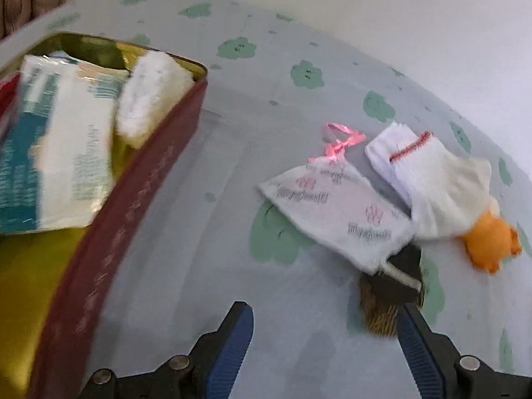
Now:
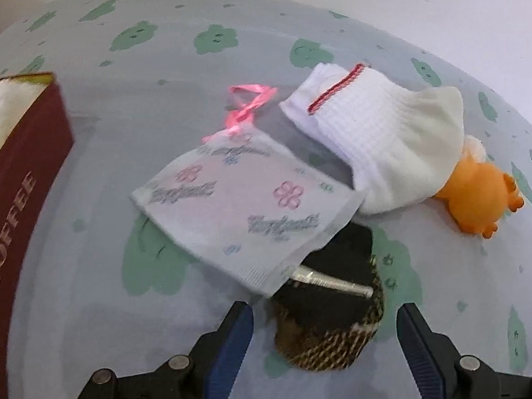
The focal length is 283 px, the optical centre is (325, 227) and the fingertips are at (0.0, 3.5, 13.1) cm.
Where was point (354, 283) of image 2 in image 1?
[412, 281]
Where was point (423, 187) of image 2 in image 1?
[456, 228]
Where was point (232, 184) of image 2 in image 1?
[338, 199]
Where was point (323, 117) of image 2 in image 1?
[400, 167]
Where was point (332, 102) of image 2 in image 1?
[408, 157]
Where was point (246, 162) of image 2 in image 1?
[346, 185]
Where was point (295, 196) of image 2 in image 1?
[377, 216]
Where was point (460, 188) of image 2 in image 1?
[479, 234]
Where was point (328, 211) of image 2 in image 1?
[397, 231]
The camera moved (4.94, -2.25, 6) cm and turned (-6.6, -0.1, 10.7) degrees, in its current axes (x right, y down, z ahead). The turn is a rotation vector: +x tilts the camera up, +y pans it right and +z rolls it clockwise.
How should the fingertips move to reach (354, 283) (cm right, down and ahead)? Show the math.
In image 1: (412, 281)
Lens distortion: too large to triangulate
Estimated depth ≈ 12.6 cm
Right of the camera = (x - centre x) × depth / focal length = (354 - 325) × 12.6 / 283 = 1.3 cm
Down from the camera = (y - centre y) × depth / focal length = (283 - 227) × 12.6 / 283 = 2.5 cm
Offset = (right, down, depth) - fingertips = (1.3, 2.5, 12.6) - (0.0, 3.5, 13.1) = (1.3, -1.0, -0.5) cm
Is that point where the fingertips would close? maybe
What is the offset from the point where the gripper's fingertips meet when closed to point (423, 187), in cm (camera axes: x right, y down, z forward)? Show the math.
In image 1: (456, 228)
Lens distortion: too large to triangulate
Estimated depth ≈ 15.2 cm
Right of the camera ≈ 5.5 cm
Down from the camera ≈ -2.3 cm
Offset = (right, down, depth) - fingertips = (5.5, -2.3, 15.2) - (0.0, 3.5, 13.1) = (5.5, -5.8, 2.1) cm
Is that point where the fingertips would close? no
